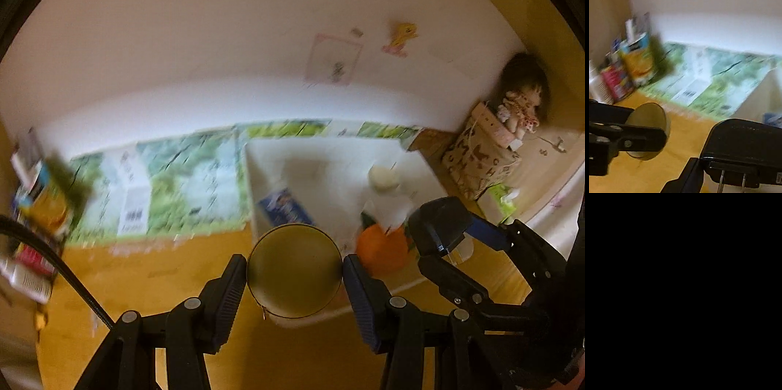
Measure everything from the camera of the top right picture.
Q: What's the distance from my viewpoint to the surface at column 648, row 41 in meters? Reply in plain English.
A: I'd estimate 0.528m.
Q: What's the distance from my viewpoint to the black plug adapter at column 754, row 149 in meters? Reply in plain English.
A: I'd estimate 0.100m.
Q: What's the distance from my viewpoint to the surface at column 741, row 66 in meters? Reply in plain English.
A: I'd estimate 0.413m.
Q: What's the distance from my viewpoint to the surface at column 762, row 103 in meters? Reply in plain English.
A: I'd estimate 0.328m.
